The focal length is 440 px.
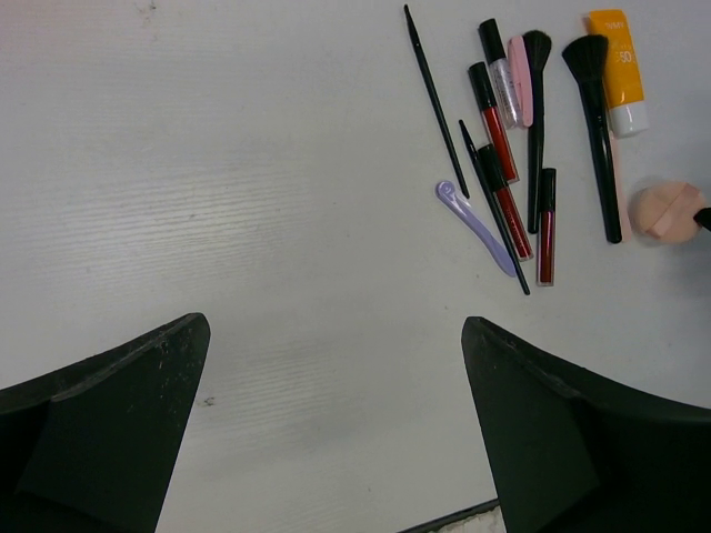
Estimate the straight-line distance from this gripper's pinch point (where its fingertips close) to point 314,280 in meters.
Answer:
0.176

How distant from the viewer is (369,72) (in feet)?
1.100

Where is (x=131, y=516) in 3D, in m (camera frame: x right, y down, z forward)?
(-0.051, 0.056, 0.099)

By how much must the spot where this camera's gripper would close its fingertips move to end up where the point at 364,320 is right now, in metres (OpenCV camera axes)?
(0.016, 0.019, 0.185)

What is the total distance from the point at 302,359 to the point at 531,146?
0.265 m

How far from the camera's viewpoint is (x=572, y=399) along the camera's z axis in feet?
0.254

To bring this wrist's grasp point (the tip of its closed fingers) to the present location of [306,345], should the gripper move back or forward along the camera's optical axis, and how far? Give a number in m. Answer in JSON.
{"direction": "forward", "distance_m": 0.172}

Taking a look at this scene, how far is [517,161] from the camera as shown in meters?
0.375

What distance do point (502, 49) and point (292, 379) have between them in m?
0.317

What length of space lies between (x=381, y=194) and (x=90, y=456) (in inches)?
11.13

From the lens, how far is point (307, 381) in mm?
322

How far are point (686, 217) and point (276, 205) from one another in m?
0.369

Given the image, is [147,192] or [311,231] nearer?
[147,192]

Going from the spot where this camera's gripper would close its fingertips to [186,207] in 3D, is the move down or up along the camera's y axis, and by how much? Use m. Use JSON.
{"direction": "up", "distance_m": 0.062}

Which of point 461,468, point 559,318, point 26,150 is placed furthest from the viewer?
point 559,318

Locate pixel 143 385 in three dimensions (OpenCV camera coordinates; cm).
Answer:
(-5.0, 2.7, 10.5)

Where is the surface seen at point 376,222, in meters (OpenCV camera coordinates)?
(0.020, -0.039, 0.337)

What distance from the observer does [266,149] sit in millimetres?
313

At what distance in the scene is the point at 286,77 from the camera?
0.317 meters

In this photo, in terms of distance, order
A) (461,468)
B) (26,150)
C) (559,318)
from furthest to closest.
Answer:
1. (559,318)
2. (461,468)
3. (26,150)

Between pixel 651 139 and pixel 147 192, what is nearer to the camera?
pixel 147 192

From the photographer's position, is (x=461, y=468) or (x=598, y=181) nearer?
(x=461, y=468)

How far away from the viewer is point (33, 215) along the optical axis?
271 millimetres

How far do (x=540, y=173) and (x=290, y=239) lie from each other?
8.79 inches

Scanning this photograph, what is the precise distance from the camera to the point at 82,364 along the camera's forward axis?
96 mm

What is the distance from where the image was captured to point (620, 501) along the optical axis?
0.066 metres

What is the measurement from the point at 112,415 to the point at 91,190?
238 mm
